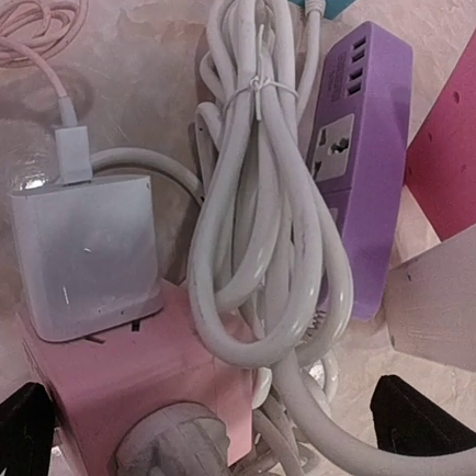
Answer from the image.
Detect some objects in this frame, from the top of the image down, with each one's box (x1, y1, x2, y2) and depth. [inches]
- purple power strip: [307, 22, 412, 320], 6.6 in
- white power adapter: [11, 175, 162, 342], 4.2 in
- pink power strip: [20, 282, 253, 476], 3.5 in

